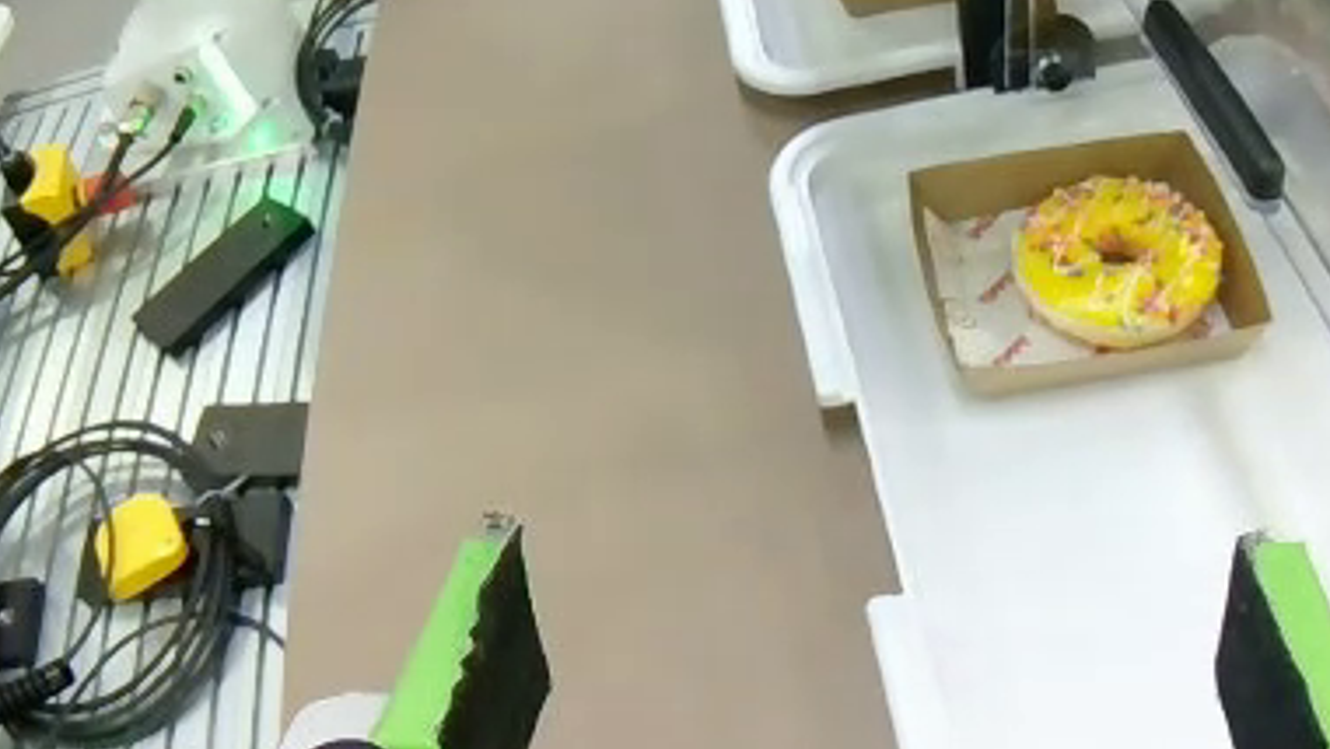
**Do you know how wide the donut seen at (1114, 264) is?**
0.094 meters

